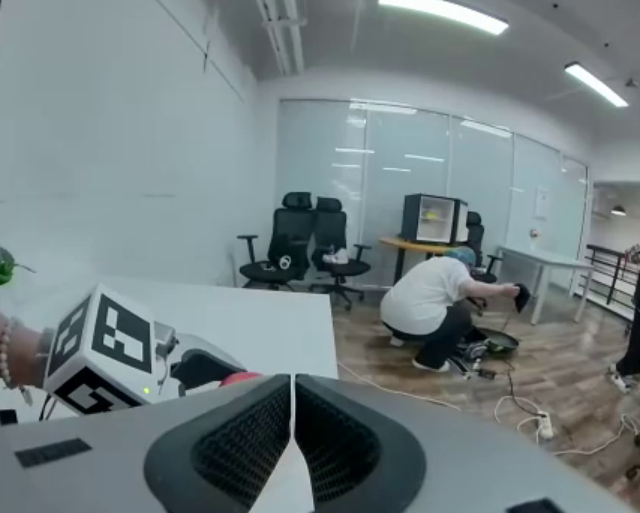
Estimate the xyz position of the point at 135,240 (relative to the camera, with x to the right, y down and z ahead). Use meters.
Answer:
(-0.848, -0.077, 0.856)

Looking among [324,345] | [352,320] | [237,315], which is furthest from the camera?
[352,320]

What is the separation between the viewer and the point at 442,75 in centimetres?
226.2

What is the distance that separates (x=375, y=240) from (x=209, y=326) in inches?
98.69

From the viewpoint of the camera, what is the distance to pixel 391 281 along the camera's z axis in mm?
2878

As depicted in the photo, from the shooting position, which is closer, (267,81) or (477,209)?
(267,81)

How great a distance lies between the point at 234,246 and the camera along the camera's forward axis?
209.7cm

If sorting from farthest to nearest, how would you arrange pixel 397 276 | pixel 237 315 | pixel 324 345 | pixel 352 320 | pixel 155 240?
pixel 397 276
pixel 352 320
pixel 155 240
pixel 237 315
pixel 324 345

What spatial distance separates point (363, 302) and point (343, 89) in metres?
2.512

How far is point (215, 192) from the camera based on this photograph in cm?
162.1

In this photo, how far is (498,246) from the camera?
9.016ft

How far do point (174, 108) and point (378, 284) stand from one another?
8.958 feet

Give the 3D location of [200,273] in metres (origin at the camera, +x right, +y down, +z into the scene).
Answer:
(-0.853, 0.122, 1.481)

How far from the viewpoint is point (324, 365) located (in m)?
0.383

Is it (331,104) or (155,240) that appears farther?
(331,104)

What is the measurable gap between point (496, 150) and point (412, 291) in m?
2.620

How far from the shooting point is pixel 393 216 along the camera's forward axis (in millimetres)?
2692

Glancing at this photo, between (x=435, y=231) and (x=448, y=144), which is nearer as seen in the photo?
(x=435, y=231)

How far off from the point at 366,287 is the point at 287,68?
281.9 centimetres

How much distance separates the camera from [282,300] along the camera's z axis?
62.1 centimetres

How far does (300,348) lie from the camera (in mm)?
425

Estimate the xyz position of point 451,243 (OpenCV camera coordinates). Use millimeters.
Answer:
(1344, -132, 2154)

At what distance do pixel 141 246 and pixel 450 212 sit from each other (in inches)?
98.55
